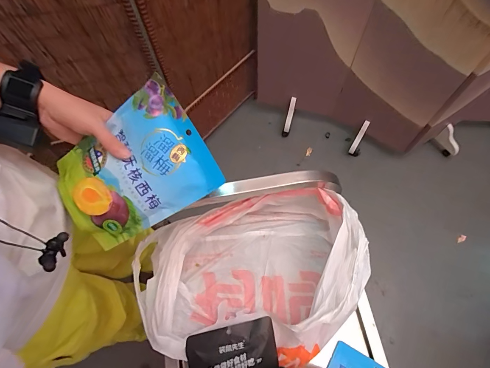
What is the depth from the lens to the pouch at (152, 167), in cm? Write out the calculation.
Edges: (64, 208), (194, 126)
Real size across the view ≈ 20.5 cm
Size in pixels = √((194 - 64)² + (208 - 126)²) = 154 px
Focal length ≈ 280 px
Depth = focal length × real size / size in pixels = 280 × 20.5 / 154 = 37.3 cm
